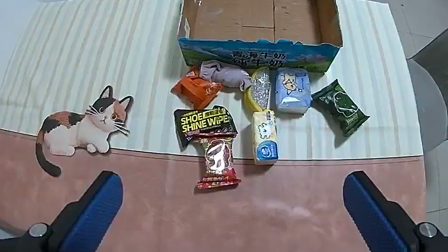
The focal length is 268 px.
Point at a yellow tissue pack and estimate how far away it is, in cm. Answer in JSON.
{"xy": [265, 137], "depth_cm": 47.9}
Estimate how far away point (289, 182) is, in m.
0.50
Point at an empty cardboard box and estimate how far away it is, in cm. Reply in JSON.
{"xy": [259, 12], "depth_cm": 66.4}
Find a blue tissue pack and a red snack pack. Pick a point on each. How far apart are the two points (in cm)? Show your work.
Blue tissue pack: pixel (292, 89), depth: about 55.2 cm
Red snack pack: pixel (217, 160), depth: about 50.3 cm
Gap in the image plane: about 20.5 cm
Depth gap = 55.2 - 50.3 = 4.9 cm
Distance = sqrt(gap in the image plane^2 + depth gap^2) = sqrt(20.5^2 + 4.9^2) = 21.1 cm
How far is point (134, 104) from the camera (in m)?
0.57
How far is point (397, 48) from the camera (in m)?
0.63
